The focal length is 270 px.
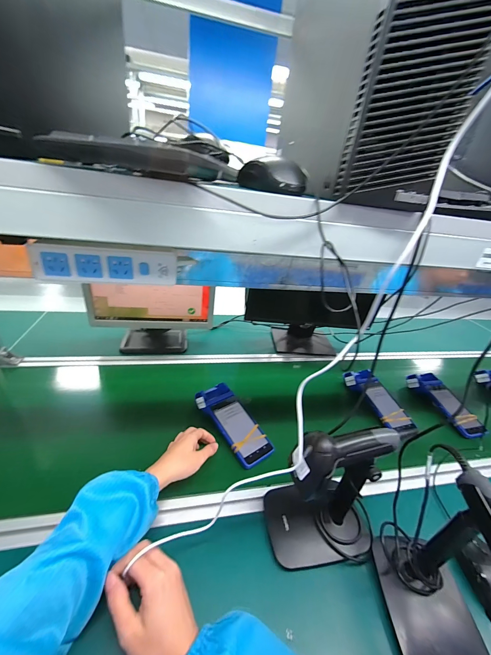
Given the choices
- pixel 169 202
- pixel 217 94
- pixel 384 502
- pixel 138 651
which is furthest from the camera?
pixel 217 94

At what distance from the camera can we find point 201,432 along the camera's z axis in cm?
56.1

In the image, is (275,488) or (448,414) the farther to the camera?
(448,414)

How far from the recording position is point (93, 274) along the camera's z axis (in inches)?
15.65

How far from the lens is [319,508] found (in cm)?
47.3

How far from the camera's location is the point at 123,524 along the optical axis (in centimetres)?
36.4

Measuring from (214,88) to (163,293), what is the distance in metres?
1.167

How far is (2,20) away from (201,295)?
0.634 metres

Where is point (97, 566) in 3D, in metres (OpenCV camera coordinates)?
(-0.179, 0.290, 0.327)

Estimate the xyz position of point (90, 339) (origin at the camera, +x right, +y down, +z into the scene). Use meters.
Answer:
(-0.589, 0.044, 1.021)

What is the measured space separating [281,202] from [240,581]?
531 millimetres

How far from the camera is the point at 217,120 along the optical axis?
1406 millimetres

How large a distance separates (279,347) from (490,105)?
73.7cm

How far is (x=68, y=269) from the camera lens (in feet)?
1.272

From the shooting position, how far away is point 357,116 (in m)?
0.252

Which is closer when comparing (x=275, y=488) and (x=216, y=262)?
(x=216, y=262)

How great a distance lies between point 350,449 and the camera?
359 mm

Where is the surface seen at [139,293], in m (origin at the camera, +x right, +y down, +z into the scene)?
(-0.318, -0.101, 0.811)

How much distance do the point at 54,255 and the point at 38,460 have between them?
0.923 m

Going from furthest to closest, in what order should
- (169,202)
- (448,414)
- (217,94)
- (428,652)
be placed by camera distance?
(217,94), (448,414), (428,652), (169,202)

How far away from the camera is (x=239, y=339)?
40.52 inches

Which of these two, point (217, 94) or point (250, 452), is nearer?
point (250, 452)

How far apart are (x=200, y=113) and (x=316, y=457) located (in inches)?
66.22
